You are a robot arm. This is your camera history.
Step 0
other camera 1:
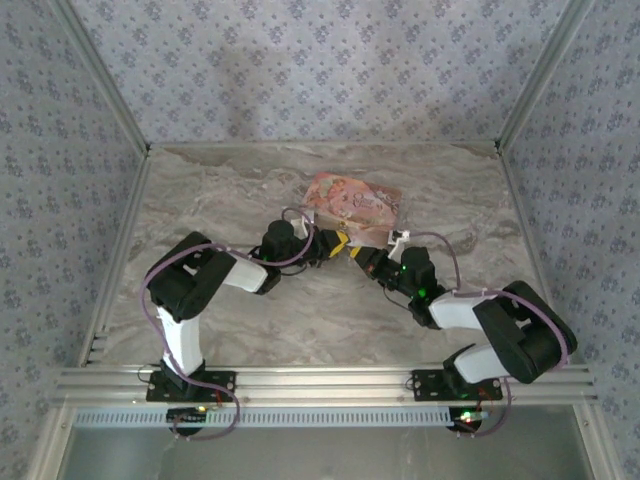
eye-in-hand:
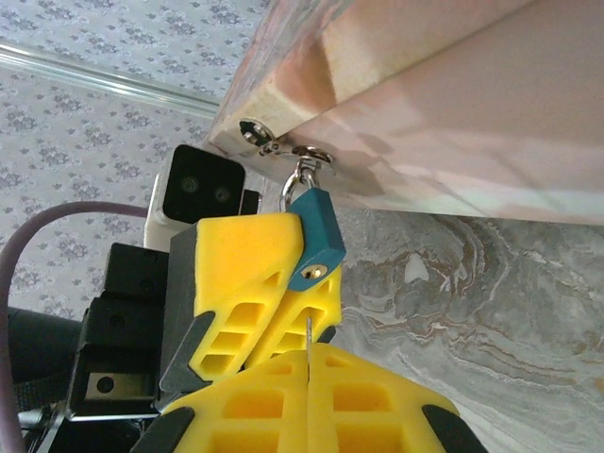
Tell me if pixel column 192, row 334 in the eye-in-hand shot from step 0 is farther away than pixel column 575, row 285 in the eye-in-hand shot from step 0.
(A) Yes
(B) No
B
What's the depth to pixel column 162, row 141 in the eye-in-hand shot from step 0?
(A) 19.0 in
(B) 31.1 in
B
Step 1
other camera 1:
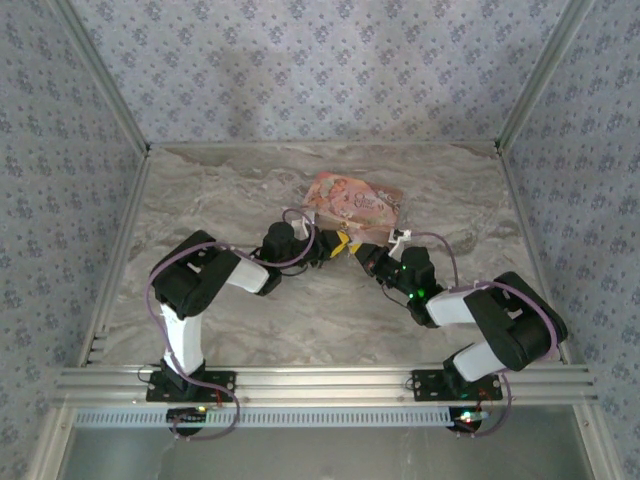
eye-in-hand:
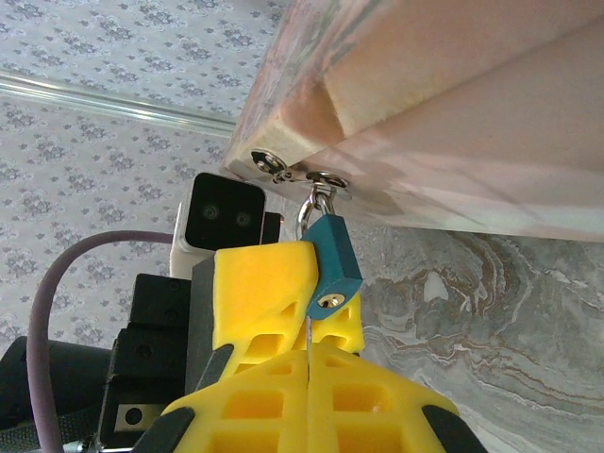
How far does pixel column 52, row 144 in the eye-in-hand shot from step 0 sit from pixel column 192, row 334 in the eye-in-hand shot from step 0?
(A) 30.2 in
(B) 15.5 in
A
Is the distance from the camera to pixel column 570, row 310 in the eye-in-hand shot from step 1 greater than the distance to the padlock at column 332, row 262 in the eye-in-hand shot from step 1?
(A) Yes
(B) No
A
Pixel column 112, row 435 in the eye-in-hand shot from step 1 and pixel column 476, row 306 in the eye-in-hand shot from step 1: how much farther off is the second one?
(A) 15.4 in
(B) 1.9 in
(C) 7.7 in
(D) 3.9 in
B
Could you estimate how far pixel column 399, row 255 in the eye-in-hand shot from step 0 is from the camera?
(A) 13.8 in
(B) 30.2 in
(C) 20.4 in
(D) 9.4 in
D
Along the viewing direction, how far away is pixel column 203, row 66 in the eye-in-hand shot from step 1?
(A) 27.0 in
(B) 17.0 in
A
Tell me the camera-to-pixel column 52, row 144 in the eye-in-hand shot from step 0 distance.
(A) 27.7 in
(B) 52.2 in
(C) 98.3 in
A
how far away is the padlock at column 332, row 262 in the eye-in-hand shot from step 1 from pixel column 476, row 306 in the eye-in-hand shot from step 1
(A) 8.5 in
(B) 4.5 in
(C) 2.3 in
B
